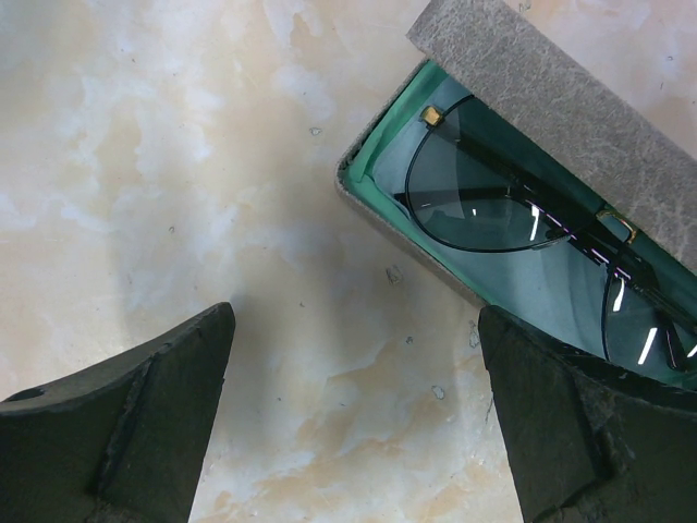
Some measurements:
<question>How far does point (x=377, y=63) lie from the point of view of this shot? Use cm.</question>
<answer>Looks like 16.4 cm.</answer>
<question>Can you estimate how far point (x=78, y=291) is from point (x=216, y=385)? Use cm.</question>
<answer>Roughly 6.3 cm in a straight line.</answer>
<question>How far does point (x=216, y=385) lie from the point of view of this shot? Use cm.</question>
<answer>About 13.3 cm.</answer>
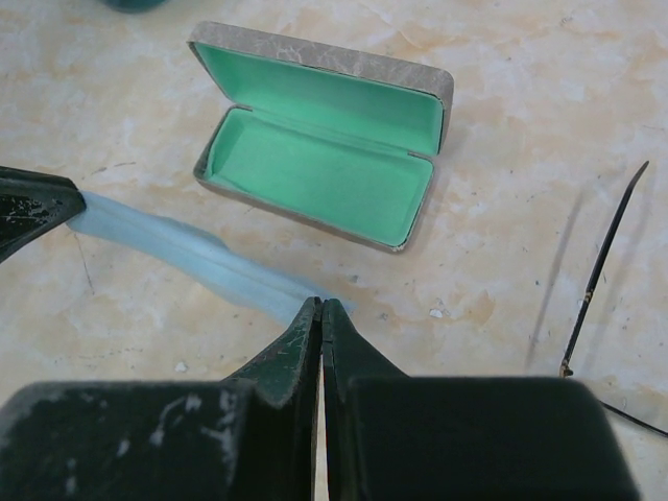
<question>How far does point (x=261, y=364) lie from the point of view of this shot? Use cm.</question>
<answer>Looks like 8.8 cm.</answer>
<question>Can you estimate how far point (x=384, y=54) is from point (x=269, y=197)? Use cm.</question>
<answer>Roughly 14.3 cm in a straight line.</answer>
<question>How far does point (x=269, y=197) lie from the point of view of this shot? Use cm.</question>
<answer>About 29.1 cm.</answer>
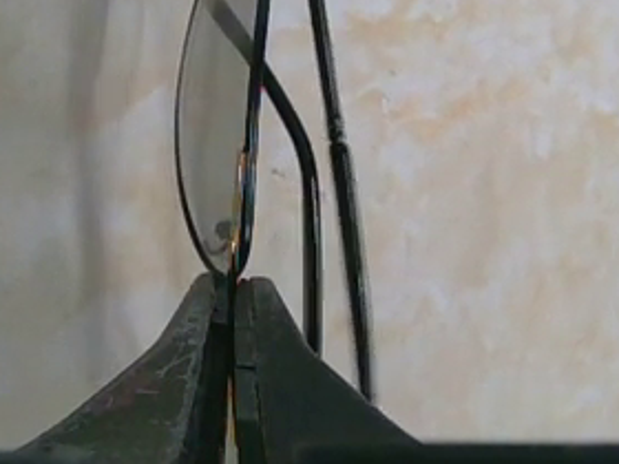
<question>How far does point (x=454, y=416) lie from the point of view of this shot? Use cm.</question>
<answer>Looks like 32.9 cm.</answer>
<question>Can you estimate how far point (x=164, y=162) is from point (x=445, y=431)? Use cm.</question>
<answer>Roughly 16.9 cm in a straight line.</answer>
<question>How far does point (x=164, y=162) lie from the point of view of this shot? Use cm.</question>
<answer>About 21.3 cm.</answer>
